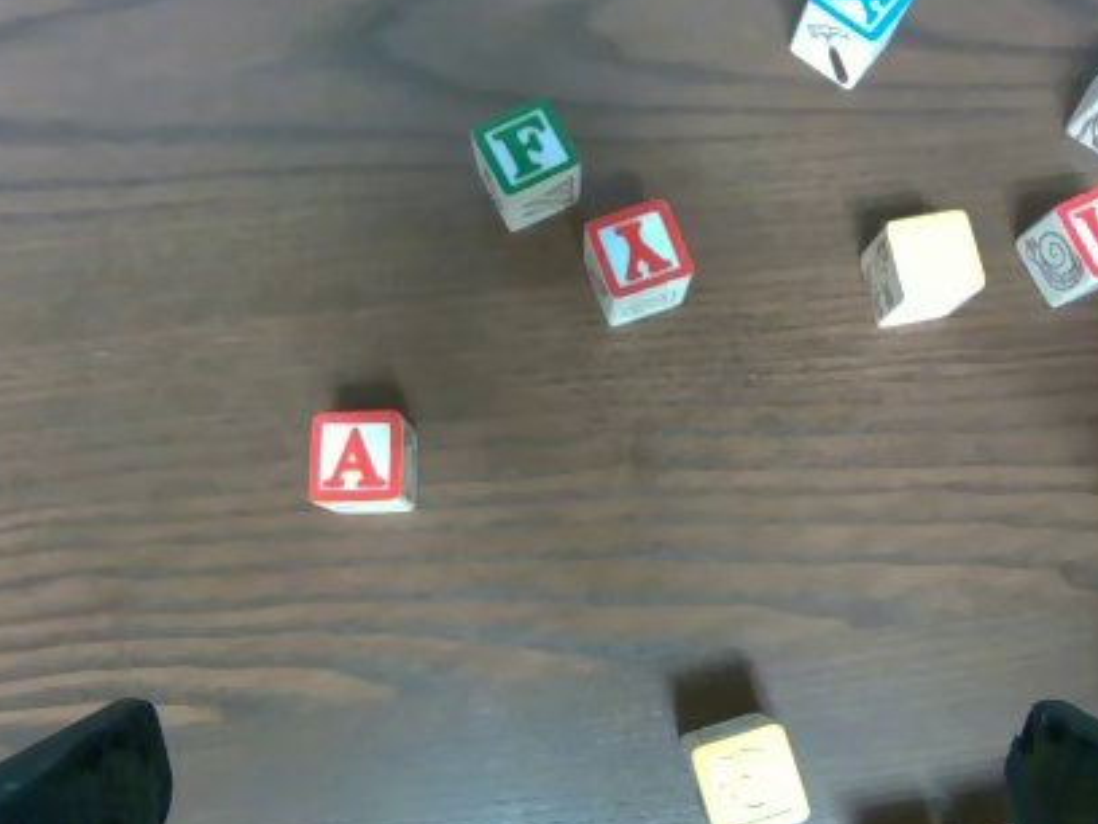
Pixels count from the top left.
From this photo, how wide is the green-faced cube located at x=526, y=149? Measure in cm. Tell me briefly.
My estimate is 3 centimeters.
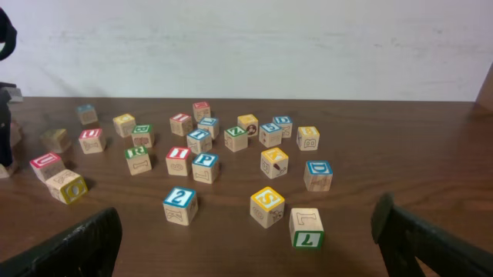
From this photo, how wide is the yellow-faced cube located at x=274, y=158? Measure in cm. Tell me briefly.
My estimate is 4 centimeters.
